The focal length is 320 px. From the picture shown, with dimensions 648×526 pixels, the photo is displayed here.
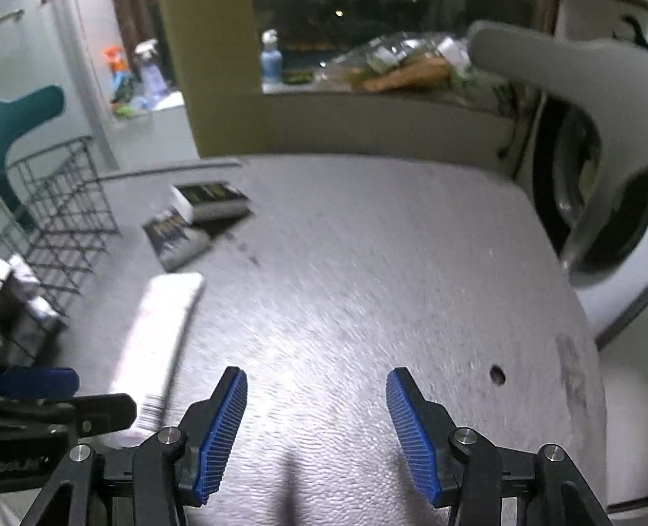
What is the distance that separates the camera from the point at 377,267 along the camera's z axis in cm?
25.2

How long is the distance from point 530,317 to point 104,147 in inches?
50.83

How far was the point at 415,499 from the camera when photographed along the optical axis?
137mm

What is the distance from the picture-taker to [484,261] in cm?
25.4

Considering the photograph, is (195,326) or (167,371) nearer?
(167,371)

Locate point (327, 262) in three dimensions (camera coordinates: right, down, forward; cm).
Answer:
(0.3, 0.0, 25.8)

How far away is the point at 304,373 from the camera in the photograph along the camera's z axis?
0.641ft

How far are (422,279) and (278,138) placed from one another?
784mm

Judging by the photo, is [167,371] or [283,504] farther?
[167,371]

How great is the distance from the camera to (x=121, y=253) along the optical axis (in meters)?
0.28

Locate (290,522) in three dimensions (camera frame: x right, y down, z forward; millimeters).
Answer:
(-18, 143, 131)

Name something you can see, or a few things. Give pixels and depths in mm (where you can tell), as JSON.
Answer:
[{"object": "white chair armrest", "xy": [573, 75]}, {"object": "washing machine", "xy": [625, 214]}, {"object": "white box", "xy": [161, 327], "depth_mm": 219}, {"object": "basket", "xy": [58, 214]}]

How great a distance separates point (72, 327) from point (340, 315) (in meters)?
0.25

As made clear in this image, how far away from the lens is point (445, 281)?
0.790 feet

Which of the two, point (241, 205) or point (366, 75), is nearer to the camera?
point (241, 205)

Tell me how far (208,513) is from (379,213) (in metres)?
0.28

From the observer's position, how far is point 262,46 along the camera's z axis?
788mm

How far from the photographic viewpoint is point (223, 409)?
8.7cm
